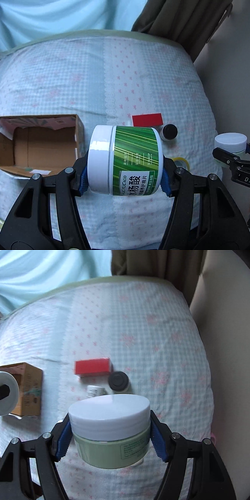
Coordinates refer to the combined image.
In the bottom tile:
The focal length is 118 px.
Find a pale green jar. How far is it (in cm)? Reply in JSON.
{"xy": [112, 450], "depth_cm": 7.1}
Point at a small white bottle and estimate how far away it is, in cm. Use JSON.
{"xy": [94, 391], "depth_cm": 29.7}
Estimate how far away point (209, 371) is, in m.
0.29
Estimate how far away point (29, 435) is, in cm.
35.0
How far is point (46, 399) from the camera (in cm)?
36.4
